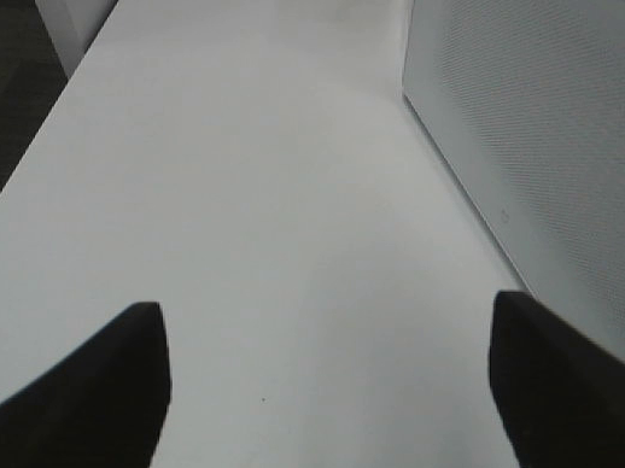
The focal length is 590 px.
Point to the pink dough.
I can't find the pink dough in this picture.
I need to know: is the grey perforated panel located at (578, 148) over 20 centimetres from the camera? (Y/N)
Y
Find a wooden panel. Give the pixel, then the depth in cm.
I'd need a view that shows the wooden panel, and this one doesn't.
